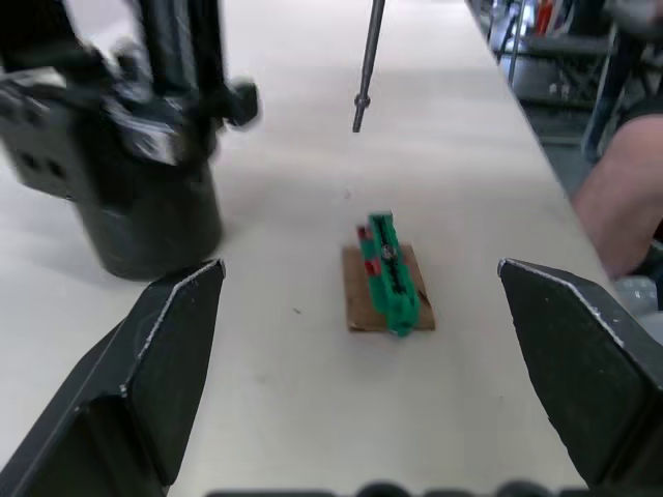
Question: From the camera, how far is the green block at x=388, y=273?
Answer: 127 mm

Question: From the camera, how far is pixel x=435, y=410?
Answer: 109 mm

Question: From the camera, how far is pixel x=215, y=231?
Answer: 151 mm

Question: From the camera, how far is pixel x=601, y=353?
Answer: 65 mm

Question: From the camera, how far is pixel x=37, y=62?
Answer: 120 mm

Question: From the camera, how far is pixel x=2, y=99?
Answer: 98 mm

